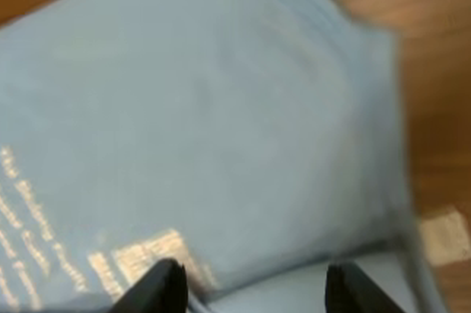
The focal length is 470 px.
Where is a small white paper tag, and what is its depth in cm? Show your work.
Position in the image: (444, 229)
Edge pixels: (438, 215), (453, 262)
Size in the image = √((453 - 438)² + (262 - 215)²) = 49 px
Actual size ≈ 2.7 cm
Depth = focal length × actual size / size in the image = 470 × 2.7 / 49 = 25.9 cm
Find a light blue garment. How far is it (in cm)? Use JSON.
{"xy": [162, 123], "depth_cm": 28.9}
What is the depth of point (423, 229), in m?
0.26
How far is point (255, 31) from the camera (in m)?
0.27
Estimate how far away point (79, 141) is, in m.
0.31
